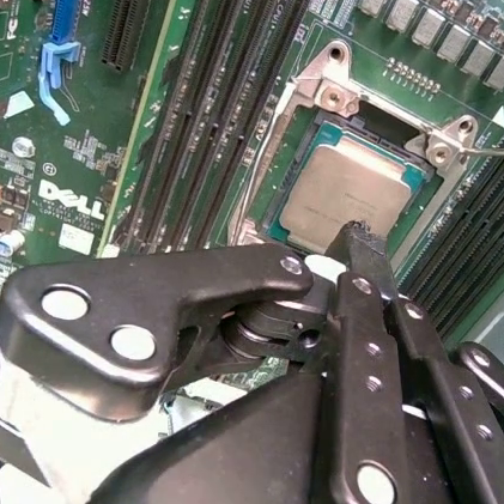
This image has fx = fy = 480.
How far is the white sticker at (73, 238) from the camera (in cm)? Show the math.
Physical size ≈ 1.3 cm
Opposite edges: (60, 234), (91, 243)
Size in pixels = √((91 - 60)² + (243 - 234)²) = 32 px
Depth = focal length × physical size / size in pixels = 480 × 1.3 / 32 = 19.5 cm
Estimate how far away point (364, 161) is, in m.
0.18
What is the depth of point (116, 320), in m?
0.07
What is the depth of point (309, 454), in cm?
7.1
